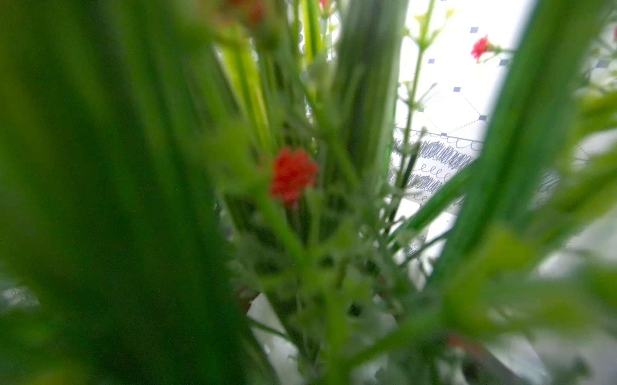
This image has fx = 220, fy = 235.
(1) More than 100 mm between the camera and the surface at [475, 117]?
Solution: yes
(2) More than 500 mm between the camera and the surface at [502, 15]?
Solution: no
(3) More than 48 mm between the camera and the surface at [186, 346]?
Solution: yes
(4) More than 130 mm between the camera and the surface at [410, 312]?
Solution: no
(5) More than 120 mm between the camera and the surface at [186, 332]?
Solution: no
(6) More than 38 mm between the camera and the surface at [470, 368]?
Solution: yes
